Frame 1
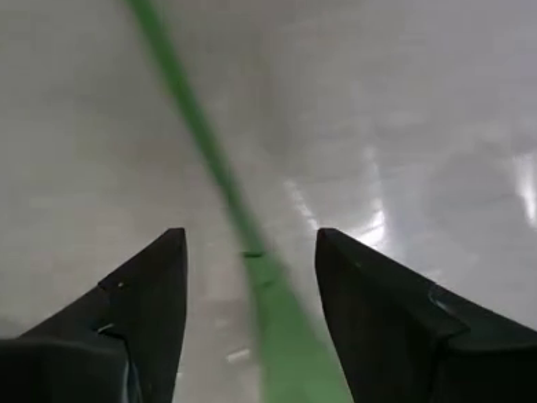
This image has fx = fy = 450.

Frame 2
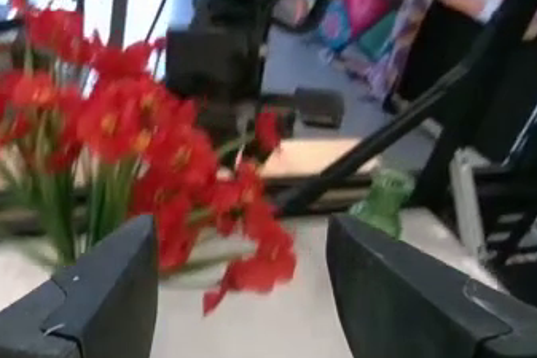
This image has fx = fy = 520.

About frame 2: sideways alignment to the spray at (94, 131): left: 60 mm
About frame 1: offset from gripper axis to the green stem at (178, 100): left: 18 mm, up: 34 mm
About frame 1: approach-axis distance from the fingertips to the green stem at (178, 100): 14 mm
